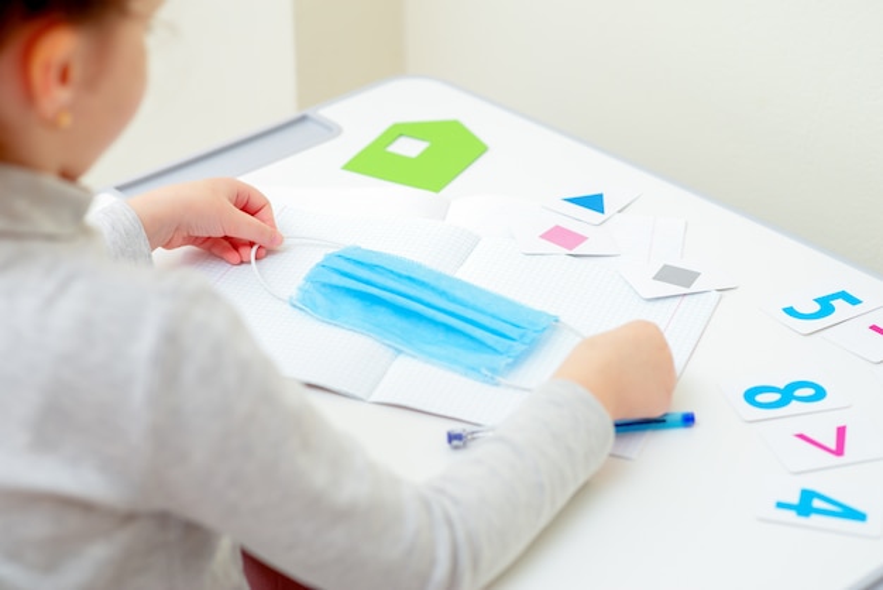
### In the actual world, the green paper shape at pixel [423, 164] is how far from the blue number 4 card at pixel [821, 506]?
424 mm

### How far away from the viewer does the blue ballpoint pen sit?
966 mm

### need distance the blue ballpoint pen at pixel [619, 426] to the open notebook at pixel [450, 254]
189 mm

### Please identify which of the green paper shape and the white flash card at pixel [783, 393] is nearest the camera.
the white flash card

